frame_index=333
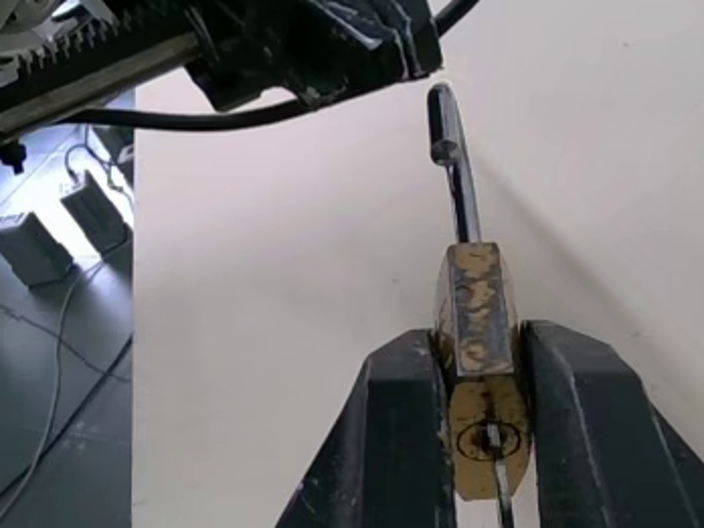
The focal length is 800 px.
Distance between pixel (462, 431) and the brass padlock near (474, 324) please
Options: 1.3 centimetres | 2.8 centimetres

1.3 centimetres

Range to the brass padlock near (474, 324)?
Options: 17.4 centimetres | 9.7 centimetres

9.7 centimetres

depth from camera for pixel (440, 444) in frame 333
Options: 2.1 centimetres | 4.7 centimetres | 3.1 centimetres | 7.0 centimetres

7.0 centimetres

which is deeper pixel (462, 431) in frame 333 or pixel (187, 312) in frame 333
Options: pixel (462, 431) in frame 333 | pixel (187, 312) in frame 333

pixel (187, 312) in frame 333

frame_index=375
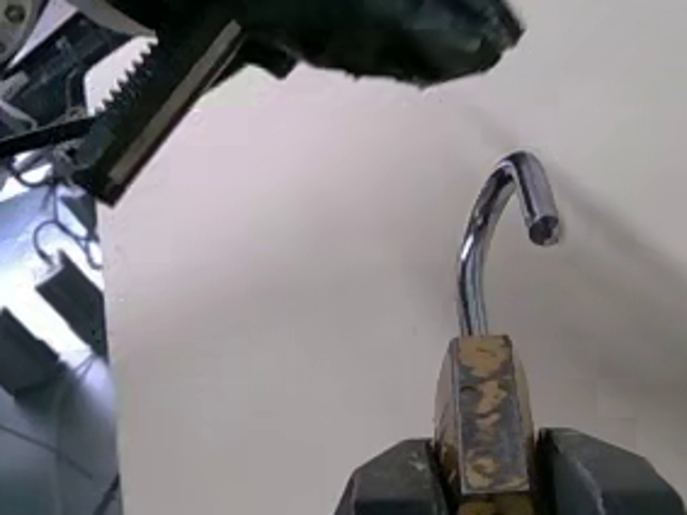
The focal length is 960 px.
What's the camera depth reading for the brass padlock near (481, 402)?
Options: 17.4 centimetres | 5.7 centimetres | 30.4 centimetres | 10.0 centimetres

10.0 centimetres

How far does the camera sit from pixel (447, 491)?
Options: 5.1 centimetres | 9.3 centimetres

9.3 centimetres

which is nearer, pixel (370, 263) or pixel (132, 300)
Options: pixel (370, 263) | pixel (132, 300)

pixel (370, 263)

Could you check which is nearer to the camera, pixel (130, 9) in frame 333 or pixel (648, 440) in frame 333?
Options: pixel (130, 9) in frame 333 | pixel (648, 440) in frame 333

pixel (648, 440) in frame 333

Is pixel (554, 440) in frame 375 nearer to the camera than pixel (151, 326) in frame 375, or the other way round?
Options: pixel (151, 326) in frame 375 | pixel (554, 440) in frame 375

pixel (554, 440) in frame 375

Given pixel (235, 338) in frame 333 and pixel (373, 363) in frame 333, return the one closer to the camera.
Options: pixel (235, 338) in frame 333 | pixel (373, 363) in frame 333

pixel (373, 363) in frame 333

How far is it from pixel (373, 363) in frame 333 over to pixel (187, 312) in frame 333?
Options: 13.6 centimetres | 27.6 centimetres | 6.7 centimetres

27.6 centimetres

